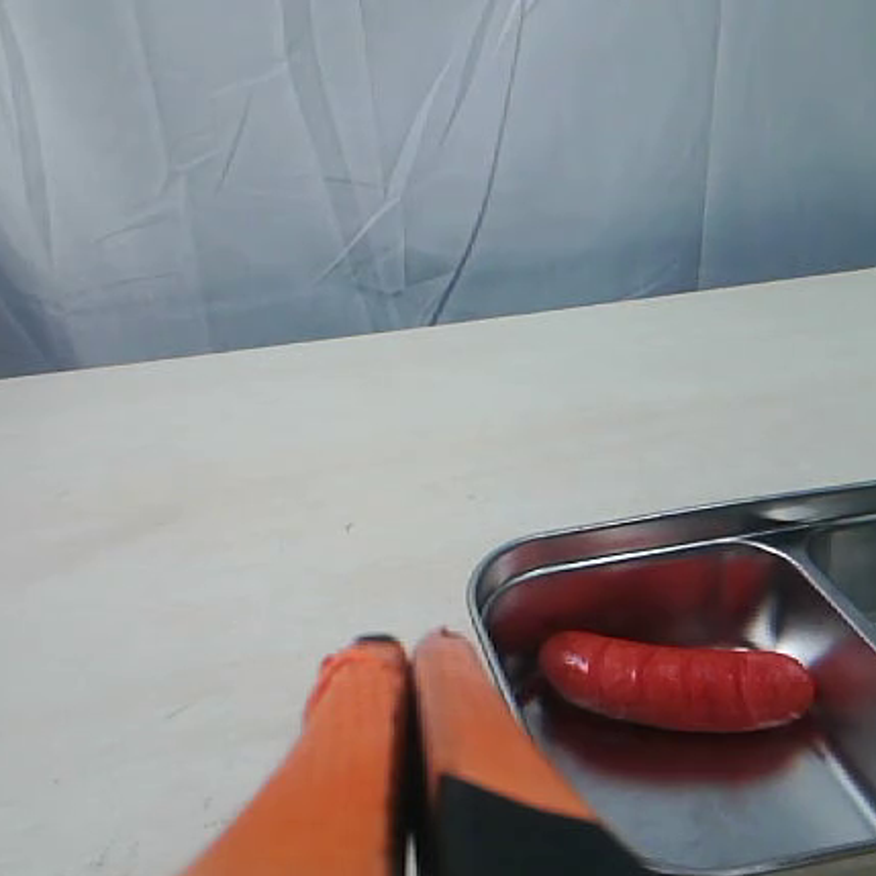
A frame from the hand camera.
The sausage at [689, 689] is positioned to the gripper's right.
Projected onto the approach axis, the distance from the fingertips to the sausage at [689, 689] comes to 7.7 inches.
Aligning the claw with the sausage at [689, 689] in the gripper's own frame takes 3.9 inches to the right and 5.1 inches down.
